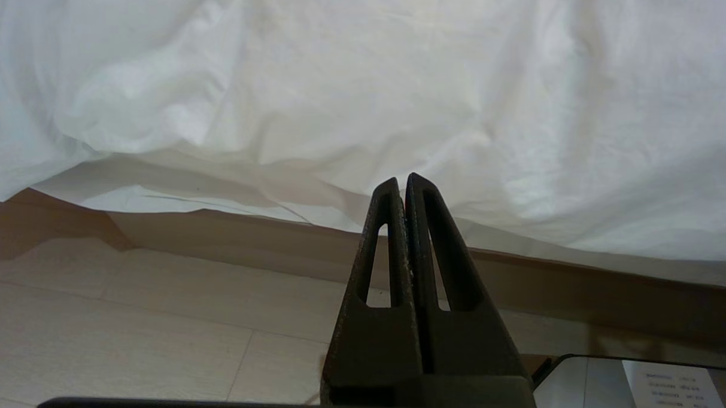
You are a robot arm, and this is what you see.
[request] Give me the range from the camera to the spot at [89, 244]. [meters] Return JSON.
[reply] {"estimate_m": 0.86}
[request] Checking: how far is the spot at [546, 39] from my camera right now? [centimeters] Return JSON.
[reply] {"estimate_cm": 28}
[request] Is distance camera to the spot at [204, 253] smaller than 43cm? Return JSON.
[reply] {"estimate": false}
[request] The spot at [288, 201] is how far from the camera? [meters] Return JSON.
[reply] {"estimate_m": 0.51}
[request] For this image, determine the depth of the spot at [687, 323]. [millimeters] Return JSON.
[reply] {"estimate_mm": 628}
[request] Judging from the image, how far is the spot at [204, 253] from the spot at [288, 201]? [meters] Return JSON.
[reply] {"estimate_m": 0.37}
